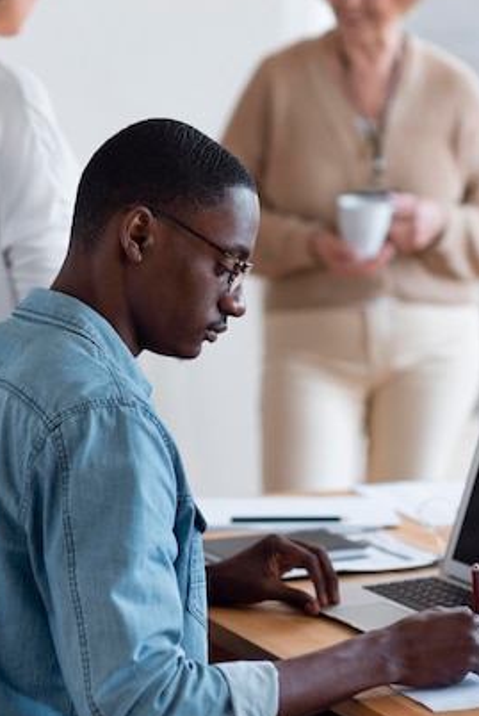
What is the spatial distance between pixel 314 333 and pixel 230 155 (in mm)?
1768

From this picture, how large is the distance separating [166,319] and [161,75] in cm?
298

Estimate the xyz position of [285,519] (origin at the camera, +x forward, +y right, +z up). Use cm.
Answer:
(252, 7, -23)

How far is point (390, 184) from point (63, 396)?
203cm

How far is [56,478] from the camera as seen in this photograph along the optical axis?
1.45 meters

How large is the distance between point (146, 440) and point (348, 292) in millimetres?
1925

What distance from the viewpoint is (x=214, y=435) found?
465 centimetres

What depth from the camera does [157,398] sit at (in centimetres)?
459

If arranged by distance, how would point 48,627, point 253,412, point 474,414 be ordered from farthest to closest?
point 474,414, point 253,412, point 48,627

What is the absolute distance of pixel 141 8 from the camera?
14.7 feet

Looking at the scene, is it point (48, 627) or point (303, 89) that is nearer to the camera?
point (48, 627)

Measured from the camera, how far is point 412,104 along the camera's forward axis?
3440 mm

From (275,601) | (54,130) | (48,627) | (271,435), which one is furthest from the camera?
(271,435)

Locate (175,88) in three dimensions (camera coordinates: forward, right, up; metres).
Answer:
(4.51, -0.17, 0.70)

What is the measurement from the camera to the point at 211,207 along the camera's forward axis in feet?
5.19

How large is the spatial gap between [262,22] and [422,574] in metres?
2.61

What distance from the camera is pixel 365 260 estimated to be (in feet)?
10.6

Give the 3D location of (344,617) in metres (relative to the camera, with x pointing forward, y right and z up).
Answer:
(1.99, 0.12, -0.29)

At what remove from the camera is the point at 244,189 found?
1.62 meters

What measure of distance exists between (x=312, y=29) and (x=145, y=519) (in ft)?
11.1

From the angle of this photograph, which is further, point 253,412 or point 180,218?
point 253,412

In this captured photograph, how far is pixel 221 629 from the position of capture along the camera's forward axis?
2011 mm

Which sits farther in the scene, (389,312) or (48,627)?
(389,312)
